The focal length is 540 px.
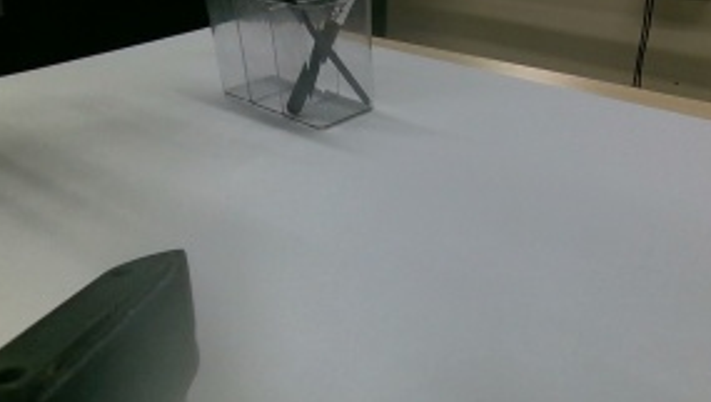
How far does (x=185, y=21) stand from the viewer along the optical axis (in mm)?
1068

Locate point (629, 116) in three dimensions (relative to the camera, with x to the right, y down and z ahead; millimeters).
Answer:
(206, -64, 391)

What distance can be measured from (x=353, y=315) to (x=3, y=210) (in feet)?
0.730

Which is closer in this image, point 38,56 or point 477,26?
point 38,56

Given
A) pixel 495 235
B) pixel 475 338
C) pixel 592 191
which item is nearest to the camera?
pixel 475 338

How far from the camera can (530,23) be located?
151.0cm

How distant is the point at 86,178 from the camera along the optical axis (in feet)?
1.165

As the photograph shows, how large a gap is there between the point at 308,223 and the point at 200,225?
0.057 m

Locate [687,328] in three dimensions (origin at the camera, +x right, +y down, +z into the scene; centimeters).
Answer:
(13.5, 5.2, 20.6)

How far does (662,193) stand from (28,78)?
546 mm

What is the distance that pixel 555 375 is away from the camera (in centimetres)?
19.2

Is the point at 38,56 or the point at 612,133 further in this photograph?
the point at 38,56

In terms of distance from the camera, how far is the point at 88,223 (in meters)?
0.308

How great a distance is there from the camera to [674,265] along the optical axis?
24.0 centimetres

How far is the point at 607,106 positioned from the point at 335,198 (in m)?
0.242

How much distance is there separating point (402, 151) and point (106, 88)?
11.45 inches

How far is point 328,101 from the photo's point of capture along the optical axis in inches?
15.83

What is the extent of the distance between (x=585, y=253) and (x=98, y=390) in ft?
0.776

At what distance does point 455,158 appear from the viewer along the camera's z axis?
1.145 feet

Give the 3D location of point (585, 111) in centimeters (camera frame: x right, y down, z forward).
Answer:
(17.6, -6.9, 40.5)

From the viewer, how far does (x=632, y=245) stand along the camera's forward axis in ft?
0.840

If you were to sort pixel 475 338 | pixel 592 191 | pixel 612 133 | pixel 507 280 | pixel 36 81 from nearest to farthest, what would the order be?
pixel 475 338 < pixel 507 280 < pixel 592 191 < pixel 612 133 < pixel 36 81

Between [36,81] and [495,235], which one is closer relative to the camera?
[495,235]
